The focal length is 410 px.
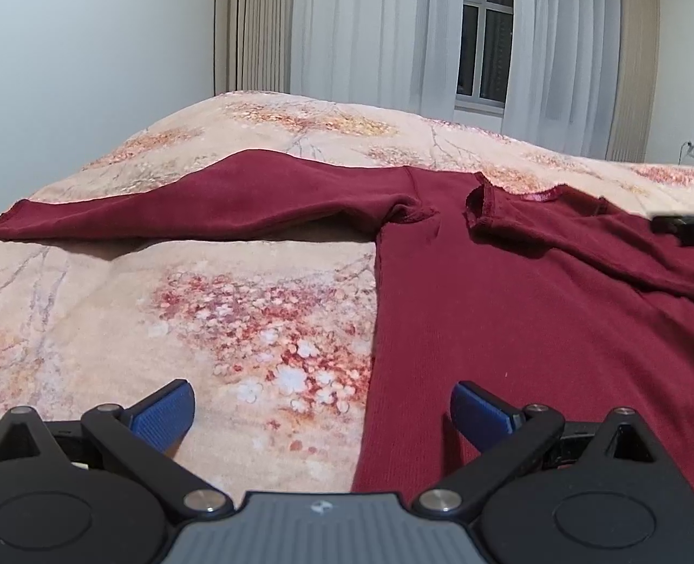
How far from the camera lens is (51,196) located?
371 millimetres

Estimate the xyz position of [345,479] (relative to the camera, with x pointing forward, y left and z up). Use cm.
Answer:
(13.7, 0.0, -7.3)

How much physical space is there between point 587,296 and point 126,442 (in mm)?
305

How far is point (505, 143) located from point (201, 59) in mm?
2234

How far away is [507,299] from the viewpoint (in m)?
0.253

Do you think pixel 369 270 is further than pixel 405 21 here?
No

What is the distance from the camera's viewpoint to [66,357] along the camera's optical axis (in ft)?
0.534

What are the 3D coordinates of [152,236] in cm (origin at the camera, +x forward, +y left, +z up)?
(26.8, 14.1, 3.4)

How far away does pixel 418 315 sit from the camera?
0.745 ft

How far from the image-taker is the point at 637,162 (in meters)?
2.393

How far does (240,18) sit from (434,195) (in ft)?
8.719

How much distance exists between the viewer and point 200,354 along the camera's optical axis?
178 millimetres

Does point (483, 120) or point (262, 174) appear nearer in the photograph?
point (262, 174)

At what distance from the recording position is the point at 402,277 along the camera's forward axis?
10.24 inches

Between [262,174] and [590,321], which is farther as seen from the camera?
[262,174]

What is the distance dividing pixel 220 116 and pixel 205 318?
0.536 m

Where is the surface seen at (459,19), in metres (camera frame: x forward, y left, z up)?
(2.221, -0.780, 1.761)

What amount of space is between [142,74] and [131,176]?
5.684 ft

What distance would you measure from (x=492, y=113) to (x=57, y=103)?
2695mm

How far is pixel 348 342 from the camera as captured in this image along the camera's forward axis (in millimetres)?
202

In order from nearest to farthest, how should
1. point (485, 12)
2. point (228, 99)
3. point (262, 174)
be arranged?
point (262, 174) → point (228, 99) → point (485, 12)

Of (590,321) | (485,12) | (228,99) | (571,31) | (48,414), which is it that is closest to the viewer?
(48,414)

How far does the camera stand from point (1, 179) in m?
0.965
